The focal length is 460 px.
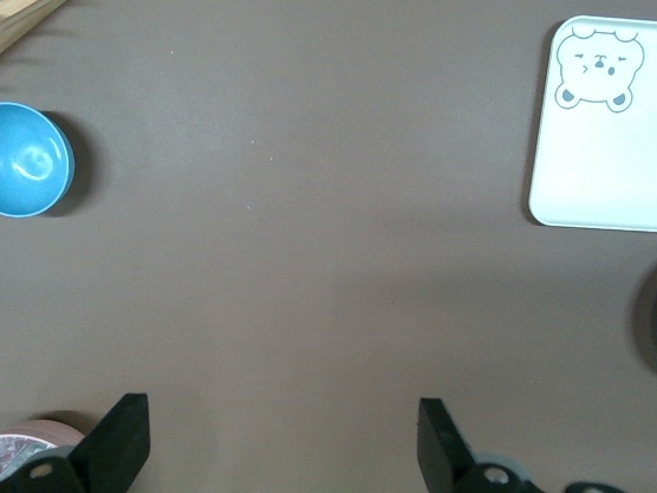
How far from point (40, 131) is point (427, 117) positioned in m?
0.49

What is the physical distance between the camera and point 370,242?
2.060 feet

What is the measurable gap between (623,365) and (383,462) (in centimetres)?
38.3

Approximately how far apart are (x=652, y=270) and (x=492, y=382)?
27.7 cm

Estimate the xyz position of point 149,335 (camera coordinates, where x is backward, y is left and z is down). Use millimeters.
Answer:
(-629, 250, 124)

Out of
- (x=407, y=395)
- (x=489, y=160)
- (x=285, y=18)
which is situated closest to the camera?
(x=285, y=18)

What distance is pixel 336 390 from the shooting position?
661 millimetres

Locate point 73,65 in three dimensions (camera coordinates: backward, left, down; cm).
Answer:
(-56.4, 32.1, -22.8)

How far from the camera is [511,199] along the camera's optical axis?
63.0 cm

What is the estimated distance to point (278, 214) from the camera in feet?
2.01

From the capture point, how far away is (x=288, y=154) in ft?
1.97

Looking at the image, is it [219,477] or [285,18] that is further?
[219,477]

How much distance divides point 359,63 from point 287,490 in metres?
0.62

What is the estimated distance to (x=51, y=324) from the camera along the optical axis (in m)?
0.62

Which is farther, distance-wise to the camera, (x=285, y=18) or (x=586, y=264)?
(x=586, y=264)

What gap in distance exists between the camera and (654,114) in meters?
0.62

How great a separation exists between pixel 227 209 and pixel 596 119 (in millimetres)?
505

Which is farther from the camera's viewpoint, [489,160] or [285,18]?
[489,160]

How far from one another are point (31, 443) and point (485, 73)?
77.4cm

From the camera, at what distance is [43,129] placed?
1.796 ft

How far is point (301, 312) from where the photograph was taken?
638 mm

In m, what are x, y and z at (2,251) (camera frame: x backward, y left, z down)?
(-0.596, 0.438, 0.006)

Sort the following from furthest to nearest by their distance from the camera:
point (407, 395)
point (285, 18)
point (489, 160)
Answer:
point (407, 395), point (489, 160), point (285, 18)
